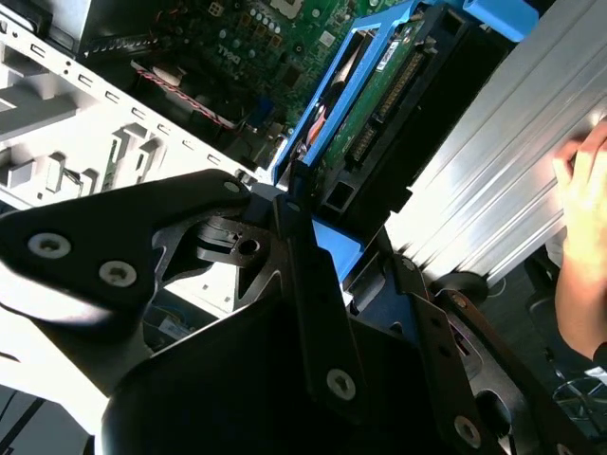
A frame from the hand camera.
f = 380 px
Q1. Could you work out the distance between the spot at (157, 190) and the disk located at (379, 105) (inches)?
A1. 3 in.

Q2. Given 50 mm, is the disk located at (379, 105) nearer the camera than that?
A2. Nope.

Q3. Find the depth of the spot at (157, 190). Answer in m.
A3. 0.09 m.

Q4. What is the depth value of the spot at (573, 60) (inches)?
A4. 15 in.

